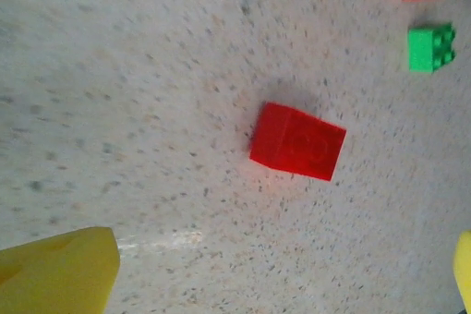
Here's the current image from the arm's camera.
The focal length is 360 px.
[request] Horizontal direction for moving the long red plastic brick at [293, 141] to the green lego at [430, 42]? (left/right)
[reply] right
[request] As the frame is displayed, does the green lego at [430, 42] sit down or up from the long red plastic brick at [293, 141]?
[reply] up
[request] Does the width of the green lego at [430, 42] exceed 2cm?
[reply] yes
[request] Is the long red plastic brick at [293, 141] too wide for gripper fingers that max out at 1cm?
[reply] yes
